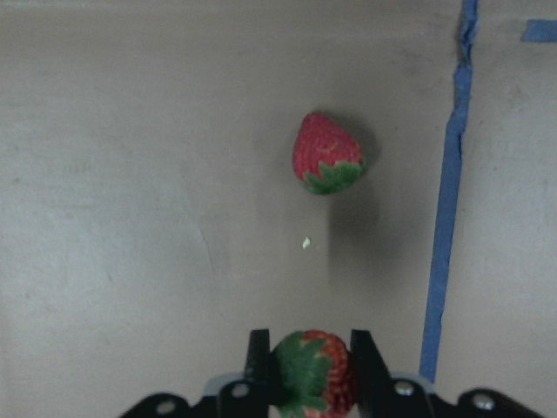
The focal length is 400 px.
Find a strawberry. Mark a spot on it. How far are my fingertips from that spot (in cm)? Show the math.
Where the fingertips would meet: pixel (310, 355), depth ≈ 16.0 cm
Strawberry: pixel (327, 158), depth ≈ 17.0 cm
Forward = object depth − fingertip depth = 17.0 − 16.0 = 1.0 cm
Right of the fingertips ≈ 0.8 cm
Down from the fingertips ≈ -7.9 cm
Total distance = √(forward² + right² + down²) = √(1.0² + 0.8² + (-7.9)²) = 8.0 cm
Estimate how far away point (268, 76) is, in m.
0.189
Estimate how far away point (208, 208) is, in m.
0.202
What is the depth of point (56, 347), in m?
0.215
